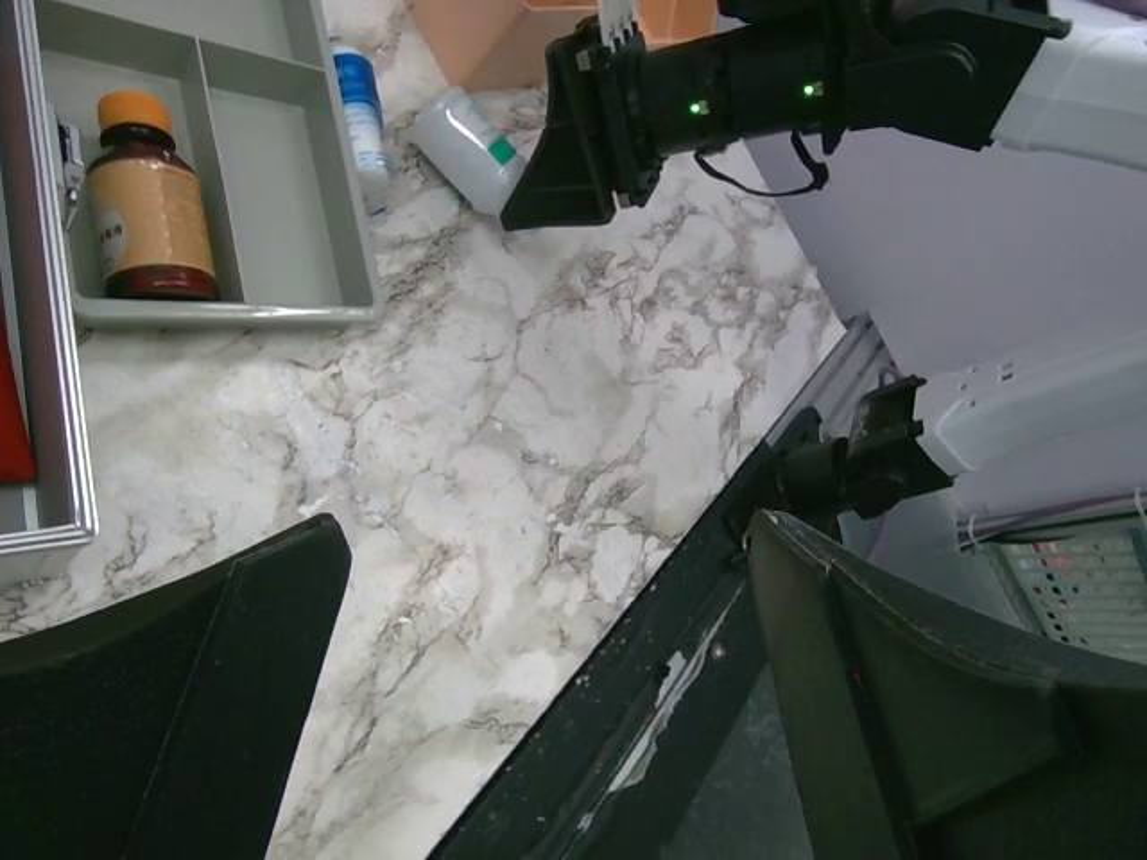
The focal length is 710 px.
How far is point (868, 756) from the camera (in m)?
0.09
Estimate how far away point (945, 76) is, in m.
0.32
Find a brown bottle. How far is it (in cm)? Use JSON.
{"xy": [146, 192], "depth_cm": 29.8}
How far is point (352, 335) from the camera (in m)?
0.39
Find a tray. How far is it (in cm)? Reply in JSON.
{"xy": [237, 70], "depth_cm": 36.8}
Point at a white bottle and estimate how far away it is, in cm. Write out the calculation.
Position in the image: (452, 133)
Edges: (430, 106), (509, 194)
Apparent span = sqrt((509 - 430)**2 + (194 - 106)**2) = 118 px
Physical span ~ 7.3 cm
Distance from the camera = focal length * physical span / apparent span = 710 * 7.3 / 118 = 43.9 cm
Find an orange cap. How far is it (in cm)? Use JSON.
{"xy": [129, 106], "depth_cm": 31.0}
